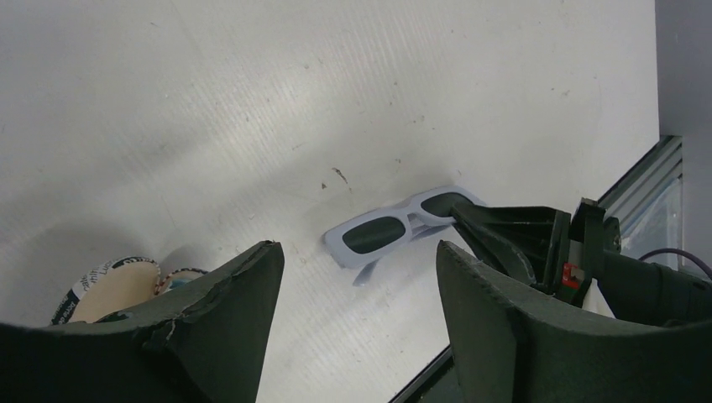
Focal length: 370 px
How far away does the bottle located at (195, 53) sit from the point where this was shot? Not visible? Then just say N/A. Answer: N/A
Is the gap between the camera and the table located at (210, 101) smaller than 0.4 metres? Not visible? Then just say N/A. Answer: Yes.
